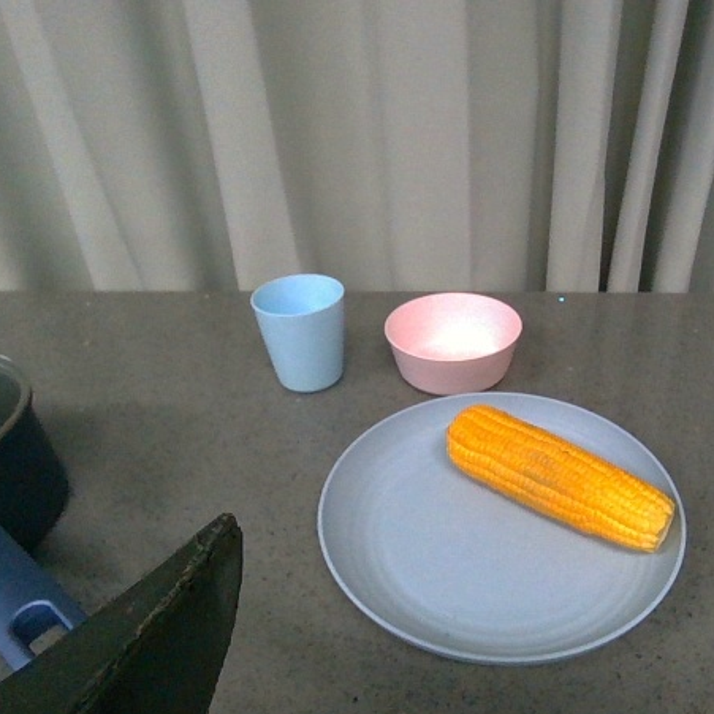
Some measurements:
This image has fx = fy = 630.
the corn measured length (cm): 15.4
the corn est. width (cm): 4.7
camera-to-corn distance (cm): 40.7
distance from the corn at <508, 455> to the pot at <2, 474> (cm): 30.9
